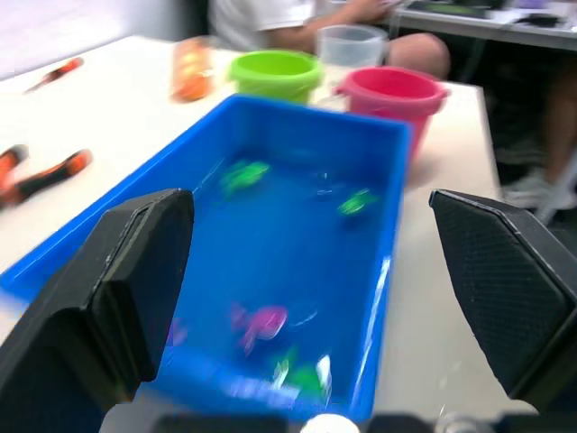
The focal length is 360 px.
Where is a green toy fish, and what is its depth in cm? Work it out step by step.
Pixel: (243, 176)
Edge pixels: (222, 185), (265, 163)
Apparent span = sqrt((265 - 222)^2 + (185 - 163)^2) = 48 px
Physical span: about 5.2 cm
Distance = focal length * physical span / apparent span = 360 * 5.2 / 48 = 39.0 cm
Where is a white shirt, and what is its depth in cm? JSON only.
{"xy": [239, 22], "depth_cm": 91.2}
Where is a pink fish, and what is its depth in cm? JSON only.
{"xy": [263, 325], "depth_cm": 22.1}
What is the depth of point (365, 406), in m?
0.145
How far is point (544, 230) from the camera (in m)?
0.067
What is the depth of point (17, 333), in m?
0.052
